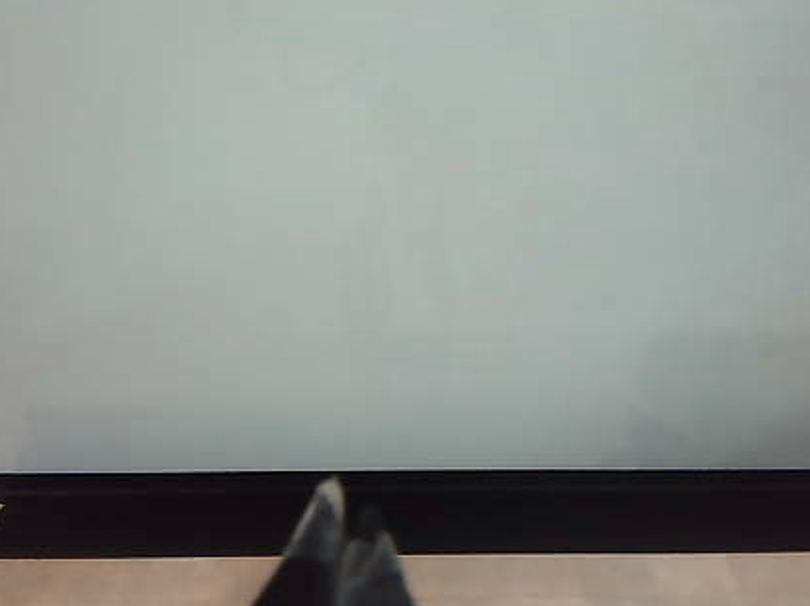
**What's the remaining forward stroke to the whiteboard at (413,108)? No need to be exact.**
Approximately 0.31 meters

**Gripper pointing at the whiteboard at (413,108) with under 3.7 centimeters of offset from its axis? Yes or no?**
No

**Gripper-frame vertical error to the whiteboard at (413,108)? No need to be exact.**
0.09 meters down

